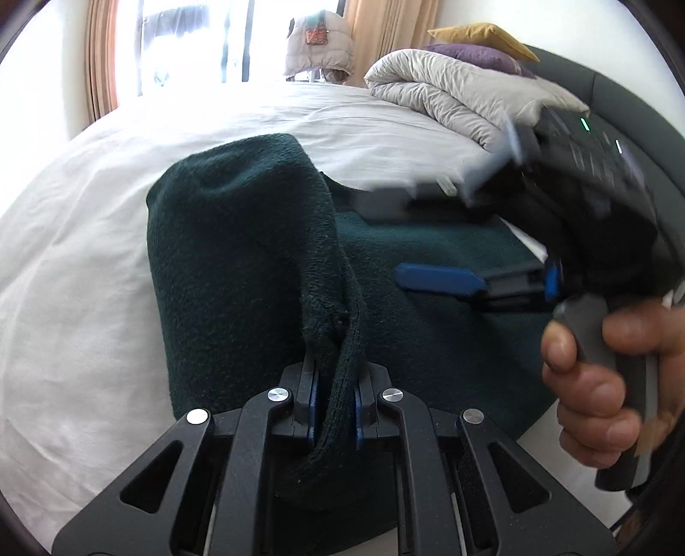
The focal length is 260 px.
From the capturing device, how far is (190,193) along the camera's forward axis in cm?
13.4

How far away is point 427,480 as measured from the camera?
4.6 centimetres

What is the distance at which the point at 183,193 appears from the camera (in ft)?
0.440

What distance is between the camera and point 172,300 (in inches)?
4.97

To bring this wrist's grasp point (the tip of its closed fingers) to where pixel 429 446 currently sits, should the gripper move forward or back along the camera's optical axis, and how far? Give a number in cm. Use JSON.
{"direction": "back", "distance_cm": 7.3}

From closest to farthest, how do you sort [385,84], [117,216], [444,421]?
[444,421] → [117,216] → [385,84]

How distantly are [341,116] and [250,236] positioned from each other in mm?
667

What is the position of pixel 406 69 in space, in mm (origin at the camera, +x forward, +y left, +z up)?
(769, -275, 837)

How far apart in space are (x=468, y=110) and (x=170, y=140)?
85.9 centimetres

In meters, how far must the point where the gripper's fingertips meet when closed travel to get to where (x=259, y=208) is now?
0.084

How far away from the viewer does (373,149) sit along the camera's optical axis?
0.477m

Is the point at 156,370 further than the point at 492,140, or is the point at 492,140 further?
the point at 492,140

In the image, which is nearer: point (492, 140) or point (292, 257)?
point (292, 257)

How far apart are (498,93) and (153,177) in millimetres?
883

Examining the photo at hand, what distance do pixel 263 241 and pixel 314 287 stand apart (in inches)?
1.64

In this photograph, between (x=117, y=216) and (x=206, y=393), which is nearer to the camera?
(x=206, y=393)

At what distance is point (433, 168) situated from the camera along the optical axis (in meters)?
0.466

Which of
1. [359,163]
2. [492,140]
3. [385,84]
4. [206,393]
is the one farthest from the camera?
[385,84]

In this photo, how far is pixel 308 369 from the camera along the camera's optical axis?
3.80 inches

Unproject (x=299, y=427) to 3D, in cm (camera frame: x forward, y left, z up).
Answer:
(7.4, 1.2, -4.6)

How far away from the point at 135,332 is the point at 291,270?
0.148 metres

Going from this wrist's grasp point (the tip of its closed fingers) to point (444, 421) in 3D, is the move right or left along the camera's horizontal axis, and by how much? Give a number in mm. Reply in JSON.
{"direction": "right", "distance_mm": 35}

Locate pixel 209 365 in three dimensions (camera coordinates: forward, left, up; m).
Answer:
(0.115, 0.063, -0.041)

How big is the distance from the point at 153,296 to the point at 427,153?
1.918ft

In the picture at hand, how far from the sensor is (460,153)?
59.2 cm

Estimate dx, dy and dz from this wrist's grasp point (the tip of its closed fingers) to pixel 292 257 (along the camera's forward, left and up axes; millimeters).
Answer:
(2, 22, 47)

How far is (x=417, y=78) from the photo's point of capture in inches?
29.99
